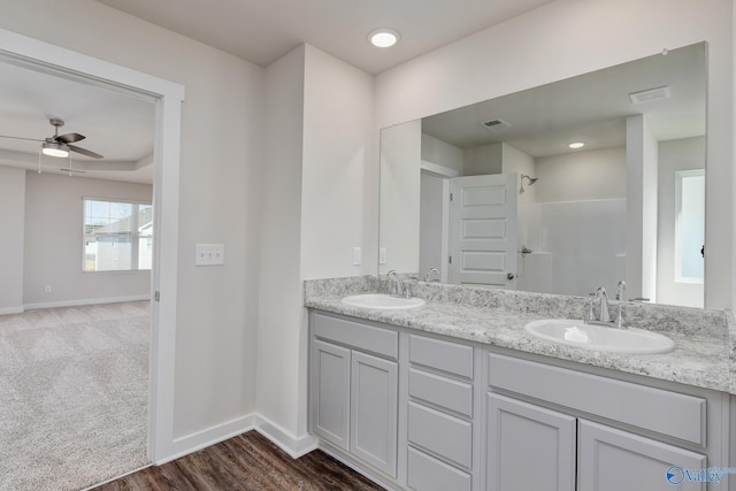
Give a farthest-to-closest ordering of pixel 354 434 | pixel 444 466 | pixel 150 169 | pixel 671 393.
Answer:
pixel 150 169 → pixel 354 434 → pixel 444 466 → pixel 671 393

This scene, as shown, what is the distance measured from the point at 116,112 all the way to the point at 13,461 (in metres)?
3.11

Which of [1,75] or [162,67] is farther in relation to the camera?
[1,75]

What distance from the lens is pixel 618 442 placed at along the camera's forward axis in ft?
3.82

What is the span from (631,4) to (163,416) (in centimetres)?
302

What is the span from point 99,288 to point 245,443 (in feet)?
21.0

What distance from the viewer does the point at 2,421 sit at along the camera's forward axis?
2.46 metres

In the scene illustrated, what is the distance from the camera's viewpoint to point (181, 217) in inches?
84.3

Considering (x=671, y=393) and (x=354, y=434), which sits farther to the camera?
(x=354, y=434)

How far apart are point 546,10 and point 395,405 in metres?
2.03

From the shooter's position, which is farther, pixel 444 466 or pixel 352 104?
pixel 352 104

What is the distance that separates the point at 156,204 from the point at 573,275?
86.3 inches

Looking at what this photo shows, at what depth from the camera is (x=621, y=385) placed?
1.16 meters

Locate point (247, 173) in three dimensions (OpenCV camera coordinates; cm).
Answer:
(-77, -47, 244)

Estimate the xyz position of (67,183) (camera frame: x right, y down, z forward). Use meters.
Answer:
(-5.27, -1.09, 6.62)

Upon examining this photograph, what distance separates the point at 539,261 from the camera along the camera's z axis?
1.91 meters

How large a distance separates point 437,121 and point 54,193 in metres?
7.18

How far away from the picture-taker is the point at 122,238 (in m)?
7.38

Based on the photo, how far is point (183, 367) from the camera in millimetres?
2162

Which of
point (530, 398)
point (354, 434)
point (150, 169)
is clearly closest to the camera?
point (530, 398)

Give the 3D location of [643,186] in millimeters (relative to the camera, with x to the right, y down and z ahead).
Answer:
(1202, -256, 1650)

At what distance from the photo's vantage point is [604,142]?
1739 millimetres

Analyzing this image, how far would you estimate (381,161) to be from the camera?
2.59 metres
